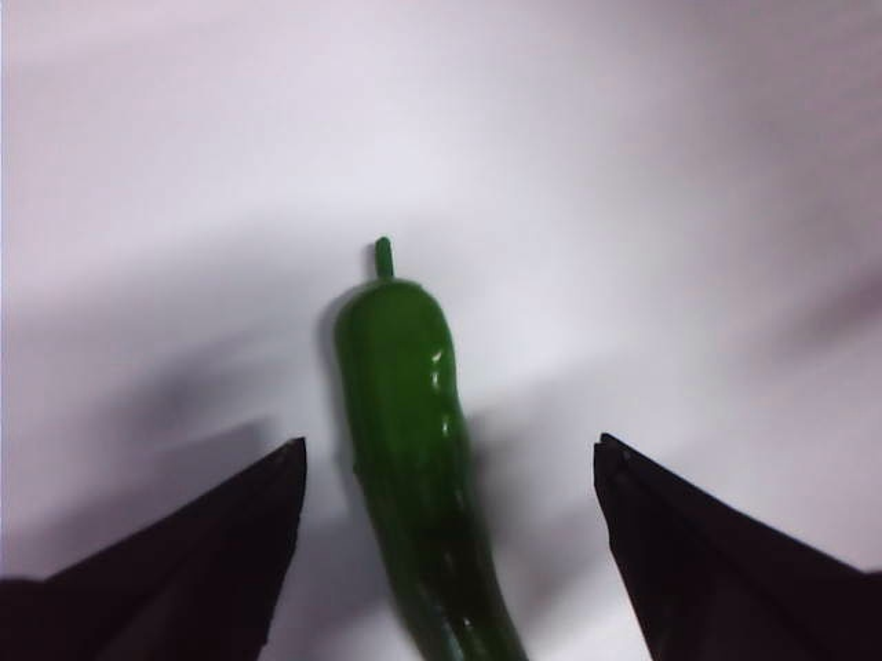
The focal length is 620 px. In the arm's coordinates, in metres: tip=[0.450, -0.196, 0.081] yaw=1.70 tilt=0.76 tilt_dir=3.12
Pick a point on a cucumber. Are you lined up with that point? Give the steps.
Cucumber: at (409, 442)
Where the gripper would land if it went straight down: (435, 482)
Error right in the image: about -0.007 m
Error up in the image: about 0.010 m
Image right, in the arm's axes = (cos(yaw), sin(yaw)) = (cos(1.70), sin(1.70)) = (-0.129, 0.992)
Image up, in the arm's axes = (-sin(yaw), cos(yaw)) = (-0.992, -0.129)
Move = error right * image right + error up * image up = -0.007 * (-0.129, 0.992) + 0.010 * (-0.992, -0.129) = (-0.009, -0.008) m
Goal = tip + move = (0.450, -0.196) + (-0.009, -0.008) = (0.441, -0.204) m
Length of the move = sqrt((-0.009)^2 + (-0.008)^2) = 0.012 m
Lined up (within 0.02 m)? 0.012 < 0.02, so yes
